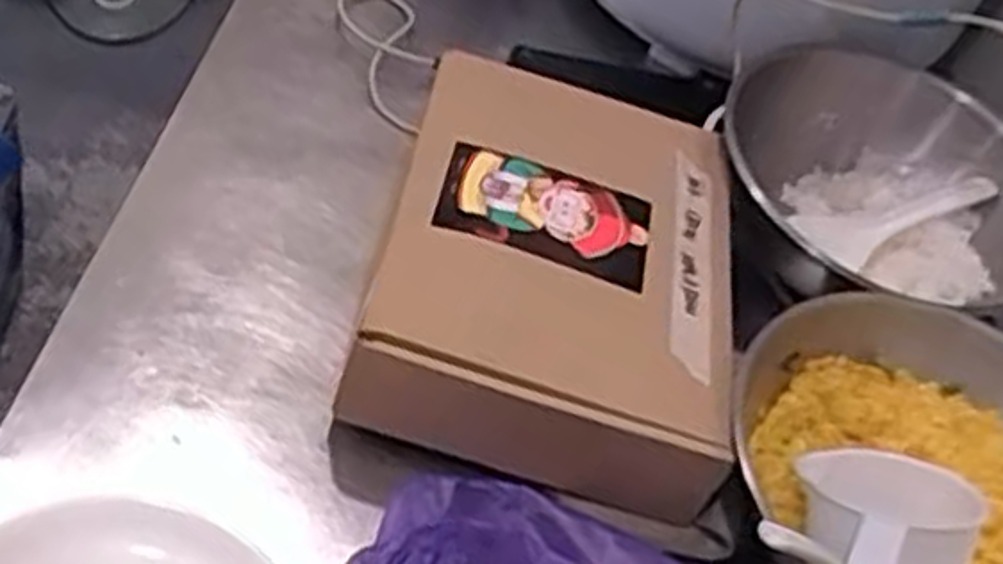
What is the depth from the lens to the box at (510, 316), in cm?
71.2
